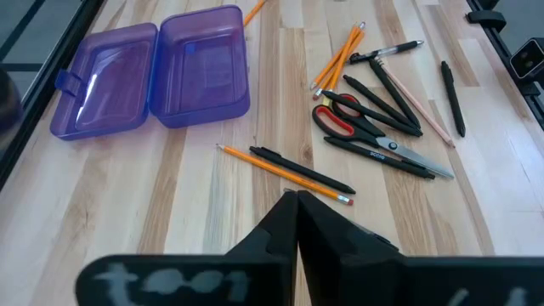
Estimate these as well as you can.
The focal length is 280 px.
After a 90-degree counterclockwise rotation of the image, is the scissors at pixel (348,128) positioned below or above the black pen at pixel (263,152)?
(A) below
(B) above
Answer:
(B) above
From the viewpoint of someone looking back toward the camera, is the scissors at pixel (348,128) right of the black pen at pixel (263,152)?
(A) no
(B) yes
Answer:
(A) no
